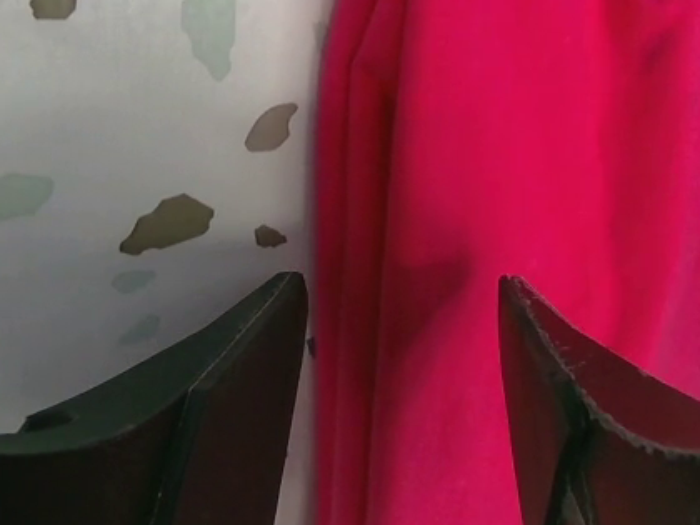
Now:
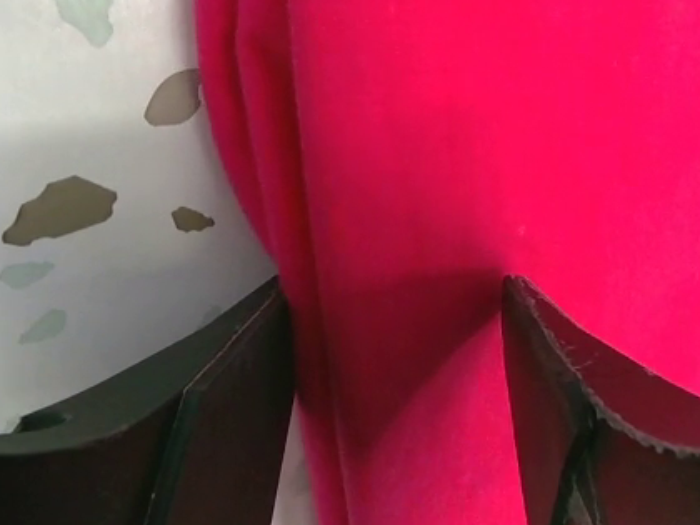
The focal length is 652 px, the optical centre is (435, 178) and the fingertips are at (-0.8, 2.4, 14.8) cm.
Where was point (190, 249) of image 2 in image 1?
[264, 263]
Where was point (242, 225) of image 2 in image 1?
[306, 244]
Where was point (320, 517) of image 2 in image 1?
[338, 510]
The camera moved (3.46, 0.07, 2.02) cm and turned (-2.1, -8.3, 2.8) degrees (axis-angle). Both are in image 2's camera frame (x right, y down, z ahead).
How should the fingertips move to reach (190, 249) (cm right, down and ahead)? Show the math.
In image 1: (264, 263)
Lens distortion: small
Without the rotation = (264, 263) rotated by (2.1, 8.3, -2.8) degrees = (366, 243)
Disparity in x = 366 − 190 = 176 px
Pixels from centre = 366 − 435 = -69 px
Depth = (focal length × move right − pixels from centre × move ahead) ÷ disparity = (652 × 3.46 − (-69) × 2.02) ÷ 176 = (2255.92 − (-139.38)) ÷ 176 = 2395.3 ÷ 176 = 13.6 cm
Right of the camera = (x − centre x) × depth ÷ focal length = (190 − 435) × 13.6 ÷ 652 = -5.1 cm
Down from the camera = (y − centre y) × depth ÷ focal length = (249 − 178) × 13.6 ÷ 652 = 1.5 cm
From the fingertips = (right, down, depth) − fingertips = (-5.1, 1.5, 13.6) − (-0.8, 2.4, 14.8) = (-4.3, -0.9, -1.2) cm
Is that point where the fingertips would close? maybe
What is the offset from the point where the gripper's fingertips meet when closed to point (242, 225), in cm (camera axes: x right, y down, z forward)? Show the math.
In image 1: (306, 244)
Lens distortion: small
Without the rotation = (306, 244) rotated by (2.1, 8.3, -2.8) degrees = (405, 223)
Disparity in x = 405 − 242 = 163 px
Pixels from centre = 405 − 435 = -30 px
Depth = (focal length × move right − pixels from centre × move ahead) ÷ disparity = (652 × 3.46 − (-30) × 2.02) ÷ 163 = (2255.92 − (-60.6)) ÷ 163 = 2316.52 ÷ 163 = 14.2 cm
Right of the camera = (x − centre x) × depth ÷ focal length = (242 − 435) × 14.2 ÷ 652 = -4.2 cm
Down from the camera = (y − centre y) × depth ÷ focal length = (225 − 178) × 14.2 ÷ 652 = 1.0 cm
From the fingertips = (right, down, depth) − fingertips = (-4.2, 1.0, 14.2) − (-0.8, 2.4, 14.8) = (-3.4, -1.4, -0.6) cm
Is that point where the fingertips would close? maybe
